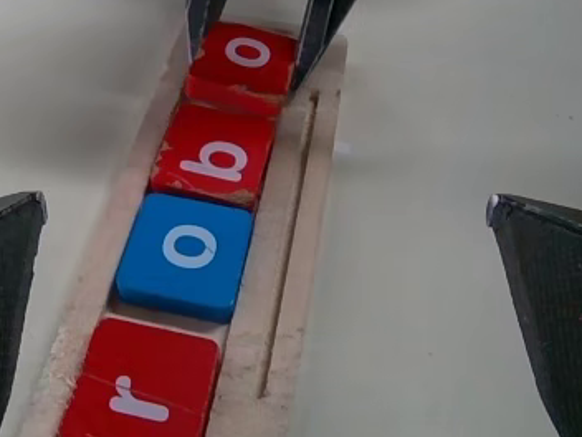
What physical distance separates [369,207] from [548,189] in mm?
58

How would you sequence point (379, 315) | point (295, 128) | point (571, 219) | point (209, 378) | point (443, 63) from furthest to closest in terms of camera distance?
1. point (443, 63)
2. point (295, 128)
3. point (379, 315)
4. point (209, 378)
5. point (571, 219)

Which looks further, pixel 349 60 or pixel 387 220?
pixel 349 60

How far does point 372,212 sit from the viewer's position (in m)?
0.196

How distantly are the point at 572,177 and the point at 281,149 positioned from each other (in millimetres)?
92

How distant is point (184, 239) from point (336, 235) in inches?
1.76

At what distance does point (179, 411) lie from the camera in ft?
0.480

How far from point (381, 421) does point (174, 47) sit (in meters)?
0.137

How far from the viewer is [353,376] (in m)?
0.167

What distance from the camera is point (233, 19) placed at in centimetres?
23.4

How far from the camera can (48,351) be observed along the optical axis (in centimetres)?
15.6

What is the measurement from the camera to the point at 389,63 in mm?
235

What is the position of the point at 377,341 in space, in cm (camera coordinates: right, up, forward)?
(2.1, -3.1, 17.3)

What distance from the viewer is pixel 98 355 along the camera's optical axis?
0.150m

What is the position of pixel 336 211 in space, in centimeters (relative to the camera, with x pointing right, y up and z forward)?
(1.3, 0.2, 19.5)

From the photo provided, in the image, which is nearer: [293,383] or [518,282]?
[518,282]

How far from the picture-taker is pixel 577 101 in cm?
23.6

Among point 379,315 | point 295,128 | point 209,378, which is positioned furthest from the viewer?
point 295,128

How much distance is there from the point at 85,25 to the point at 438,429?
0.175m

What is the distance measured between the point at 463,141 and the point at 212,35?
3.46 inches

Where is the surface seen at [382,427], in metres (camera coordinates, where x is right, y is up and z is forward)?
(0.021, -0.049, 0.160)

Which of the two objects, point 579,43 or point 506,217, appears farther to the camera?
point 579,43

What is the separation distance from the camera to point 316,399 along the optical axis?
162 millimetres
